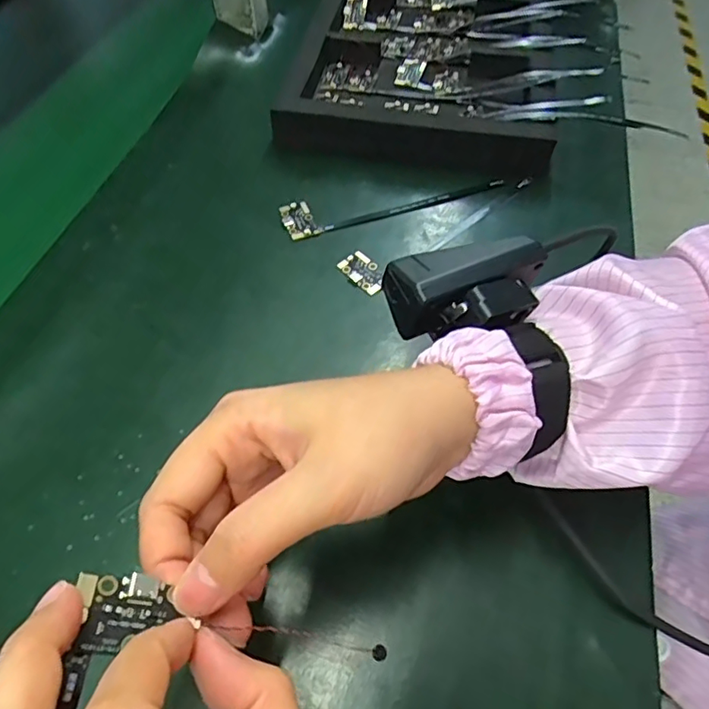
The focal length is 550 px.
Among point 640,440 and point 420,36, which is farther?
point 420,36

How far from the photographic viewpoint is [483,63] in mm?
496

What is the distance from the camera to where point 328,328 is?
0.345 m

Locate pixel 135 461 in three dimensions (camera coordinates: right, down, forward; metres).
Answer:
(-0.116, 0.056, 0.290)

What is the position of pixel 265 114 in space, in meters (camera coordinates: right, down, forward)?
(-0.070, -0.188, 0.428)

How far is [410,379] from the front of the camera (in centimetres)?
20.0

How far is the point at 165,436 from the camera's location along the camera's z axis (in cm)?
29.9

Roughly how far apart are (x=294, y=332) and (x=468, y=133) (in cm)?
20.7

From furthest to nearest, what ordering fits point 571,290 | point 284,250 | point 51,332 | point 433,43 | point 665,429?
point 433,43 > point 284,250 > point 51,332 > point 571,290 > point 665,429

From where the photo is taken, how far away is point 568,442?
225 mm

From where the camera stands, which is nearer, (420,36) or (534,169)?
(534,169)

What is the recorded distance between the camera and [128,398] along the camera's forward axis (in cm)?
31.3

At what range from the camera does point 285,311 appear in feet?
1.159

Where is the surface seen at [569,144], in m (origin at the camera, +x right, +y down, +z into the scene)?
(0.170, -0.166, 0.434)

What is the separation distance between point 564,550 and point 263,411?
0.569 ft

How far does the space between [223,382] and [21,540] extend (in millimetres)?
124

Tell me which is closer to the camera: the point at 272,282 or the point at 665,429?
the point at 665,429

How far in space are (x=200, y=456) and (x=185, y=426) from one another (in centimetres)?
12.5

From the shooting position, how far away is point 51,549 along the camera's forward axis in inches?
10.37

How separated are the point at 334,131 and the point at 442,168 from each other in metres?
0.089

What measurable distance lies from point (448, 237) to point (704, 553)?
0.287m

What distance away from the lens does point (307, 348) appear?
0.336m

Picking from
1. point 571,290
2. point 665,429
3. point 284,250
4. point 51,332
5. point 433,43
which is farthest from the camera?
point 433,43
